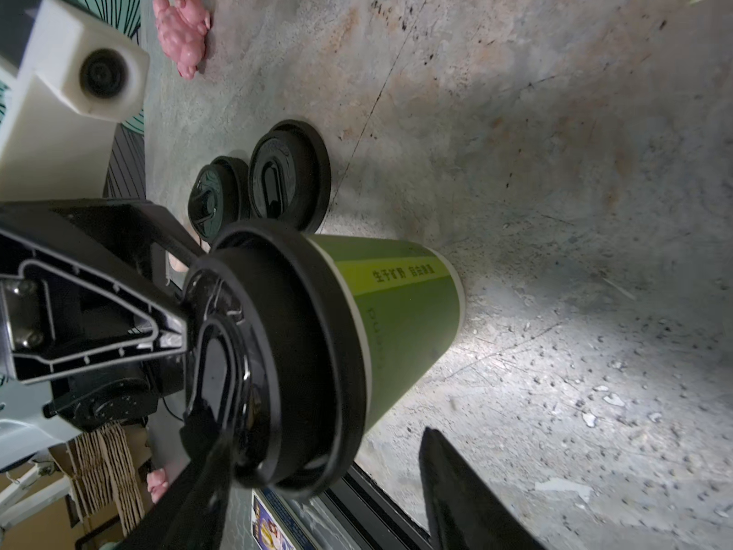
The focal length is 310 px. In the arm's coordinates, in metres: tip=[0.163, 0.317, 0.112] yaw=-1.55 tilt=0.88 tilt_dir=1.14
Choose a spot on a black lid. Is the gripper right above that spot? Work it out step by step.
Black lid: pixel (289, 174)
Spot straight below the gripper: (320, 447)
Gap right in the picture: about -0.119 m
Gap up in the picture: about 0.097 m
Picture right, in the arm's axes = (cos(yaw), sin(yaw)) = (cos(-1.55), sin(-1.55)) = (0.021, -1.000)
Picture up, in the arm's axes = (-sin(yaw), cos(yaw)) = (1.000, 0.021)
Move = gap right * picture right + gap up * picture up = -0.119 * (0.021, -1.000) + 0.097 * (1.000, 0.021) = (0.095, 0.121) m
New position = tip + move = (0.163, 0.317) + (0.095, 0.121) = (0.258, 0.438) m
Distance to move = sqrt(0.095^2 + 0.121^2) = 0.154 m
Lined up (within 0.02 m)? 0.154 >= 0.02, so no
